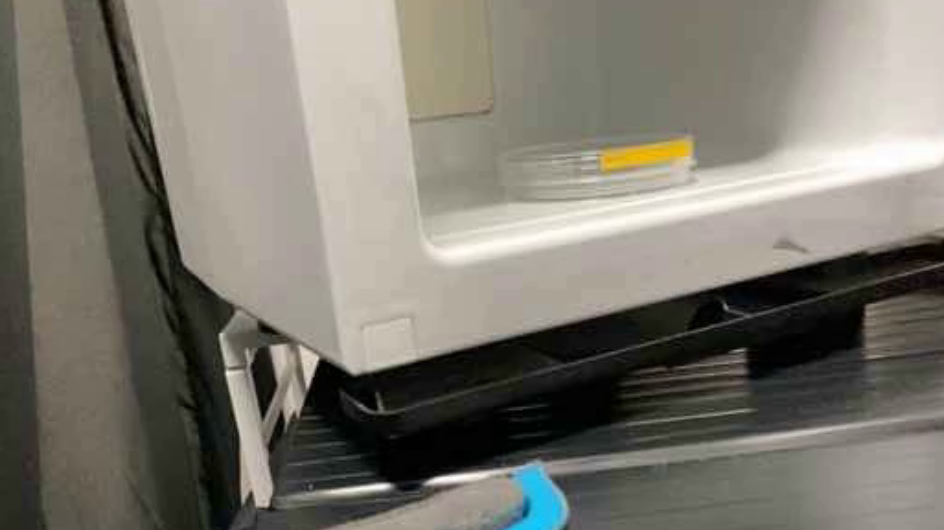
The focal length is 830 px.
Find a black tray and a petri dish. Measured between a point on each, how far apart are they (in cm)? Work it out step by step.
Black tray: at (808, 308), depth ~ 34.3 cm
Petri dish: at (632, 162), depth ~ 36.4 cm
Offset across the image ~ 9.4 cm
Depth offset = 36.4 - 34.3 = 2.1 cm
Distance = sqrt(offset across the image**2 + depth offset**2) = sqrt(9.4**2 + 2.1**2) = 9.6 cm
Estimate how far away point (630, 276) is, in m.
0.315
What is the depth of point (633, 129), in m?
0.567
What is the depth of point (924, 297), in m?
0.407
